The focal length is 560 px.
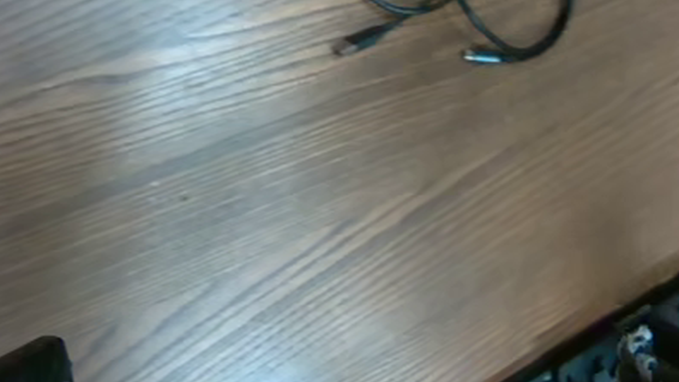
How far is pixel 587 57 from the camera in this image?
0.486 m

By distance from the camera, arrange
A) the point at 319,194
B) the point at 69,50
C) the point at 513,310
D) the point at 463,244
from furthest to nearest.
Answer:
the point at 513,310 > the point at 463,244 > the point at 319,194 > the point at 69,50

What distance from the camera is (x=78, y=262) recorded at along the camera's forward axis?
0.367 m

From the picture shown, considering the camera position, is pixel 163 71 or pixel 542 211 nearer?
pixel 163 71

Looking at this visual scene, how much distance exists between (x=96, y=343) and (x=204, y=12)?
233 millimetres

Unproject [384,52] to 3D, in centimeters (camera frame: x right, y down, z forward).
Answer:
(3.4, -10.5, 41.8)

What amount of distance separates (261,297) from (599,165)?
33.0 centimetres

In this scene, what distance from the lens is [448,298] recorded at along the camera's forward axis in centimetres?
47.5

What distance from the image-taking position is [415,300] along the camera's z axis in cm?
46.3

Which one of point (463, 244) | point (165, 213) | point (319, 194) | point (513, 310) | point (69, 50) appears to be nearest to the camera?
point (69, 50)

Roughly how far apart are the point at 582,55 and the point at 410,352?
29.9 cm

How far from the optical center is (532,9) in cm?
45.8

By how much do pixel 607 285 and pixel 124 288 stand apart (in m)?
0.439

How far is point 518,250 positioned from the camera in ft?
1.618

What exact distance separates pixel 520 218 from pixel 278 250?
0.218 meters

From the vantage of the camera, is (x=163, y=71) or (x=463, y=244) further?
(x=463, y=244)

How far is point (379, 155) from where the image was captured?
43.0 cm

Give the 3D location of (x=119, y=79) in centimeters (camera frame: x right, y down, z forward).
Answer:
(-14.1, -7.1, 35.7)

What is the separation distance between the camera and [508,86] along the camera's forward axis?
462 millimetres

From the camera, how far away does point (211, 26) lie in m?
0.371

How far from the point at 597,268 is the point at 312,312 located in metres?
0.286

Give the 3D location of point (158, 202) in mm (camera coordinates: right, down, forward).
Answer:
(-122, 8, 378)
